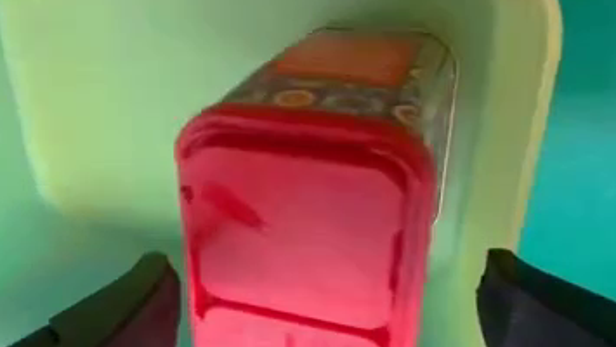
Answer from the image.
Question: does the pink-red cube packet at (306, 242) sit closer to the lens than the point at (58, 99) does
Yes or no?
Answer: yes

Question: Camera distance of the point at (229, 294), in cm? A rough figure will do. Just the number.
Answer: 12

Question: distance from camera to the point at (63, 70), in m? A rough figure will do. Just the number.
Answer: 0.21

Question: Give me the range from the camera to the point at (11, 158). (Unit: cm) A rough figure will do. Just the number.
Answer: 21

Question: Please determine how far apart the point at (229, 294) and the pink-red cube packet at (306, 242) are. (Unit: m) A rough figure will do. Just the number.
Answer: 0.02

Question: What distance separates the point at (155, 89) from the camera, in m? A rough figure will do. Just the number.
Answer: 0.20

